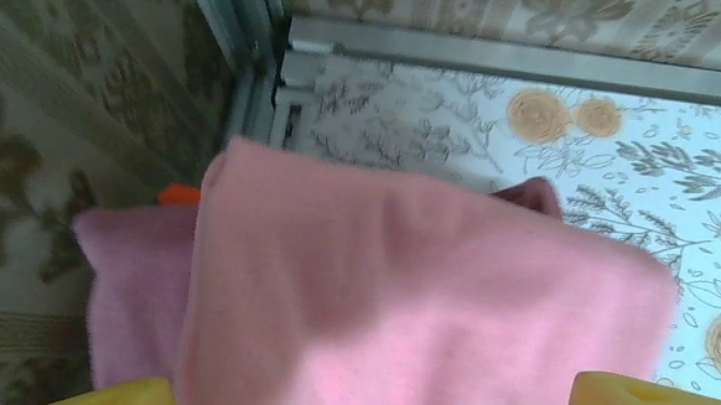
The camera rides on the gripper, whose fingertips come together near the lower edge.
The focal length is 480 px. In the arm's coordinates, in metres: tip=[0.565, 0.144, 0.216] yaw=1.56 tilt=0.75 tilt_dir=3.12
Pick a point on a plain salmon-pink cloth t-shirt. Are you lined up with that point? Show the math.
Plain salmon-pink cloth t-shirt: at (390, 330)
Spot straight below the gripper: (371, 388)
Gap right in the image ≈ 0.006 m
Gap up in the image ≈ 0.015 m
Image right, in the arm's axes = (cos(yaw), sin(yaw)) = (cos(1.56), sin(1.56)) = (0.011, 1.000)
Image up, in the arm's axes = (-sin(yaw), cos(yaw)) = (-1.000, 0.011)
Move = gap right × image right + gap up × image up = 0.006 × (0.011, 1.000) + 0.015 × (-1.000, 0.011) = (-0.015, 0.006) m
Goal = tip + move = (0.565, 0.144) + (-0.015, 0.006) = (0.550, 0.150) m
Length of the move = √((-0.015)² + 0.006²) = 0.016 m
Lined up (within 0.02 m)? 0.016 < 0.02, so yes
